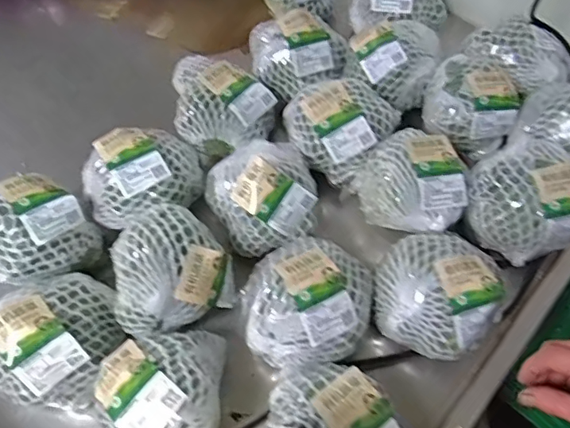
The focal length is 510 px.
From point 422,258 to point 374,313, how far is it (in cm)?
8.1

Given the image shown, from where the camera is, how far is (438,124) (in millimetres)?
603

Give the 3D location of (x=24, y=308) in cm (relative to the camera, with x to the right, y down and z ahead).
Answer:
(-24.2, 8.8, 48.6)

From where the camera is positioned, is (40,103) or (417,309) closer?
(417,309)

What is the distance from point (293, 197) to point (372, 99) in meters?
0.154

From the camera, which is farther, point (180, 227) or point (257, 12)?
point (257, 12)

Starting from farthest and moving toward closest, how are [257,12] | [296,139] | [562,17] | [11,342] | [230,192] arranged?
[257,12], [562,17], [296,139], [230,192], [11,342]

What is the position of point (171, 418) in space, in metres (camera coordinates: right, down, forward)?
(-0.095, 0.172, 0.435)

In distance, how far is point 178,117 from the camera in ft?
1.997

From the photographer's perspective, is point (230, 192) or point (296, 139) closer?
point (230, 192)

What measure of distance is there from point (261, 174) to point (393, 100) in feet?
0.716

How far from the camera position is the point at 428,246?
0.508 m

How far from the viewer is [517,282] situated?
576 millimetres

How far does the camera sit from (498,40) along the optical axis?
0.637m

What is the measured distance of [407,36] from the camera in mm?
639

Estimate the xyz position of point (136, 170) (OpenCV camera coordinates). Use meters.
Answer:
(-0.159, -0.047, 0.553)

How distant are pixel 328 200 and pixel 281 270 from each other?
0.200m

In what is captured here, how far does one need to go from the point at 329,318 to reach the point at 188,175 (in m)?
0.233

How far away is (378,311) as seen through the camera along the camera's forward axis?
526 mm

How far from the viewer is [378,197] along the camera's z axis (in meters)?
0.552

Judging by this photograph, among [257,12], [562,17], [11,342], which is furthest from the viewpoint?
[257,12]

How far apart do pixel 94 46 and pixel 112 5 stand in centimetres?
7.5

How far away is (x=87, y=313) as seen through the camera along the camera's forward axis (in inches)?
20.36
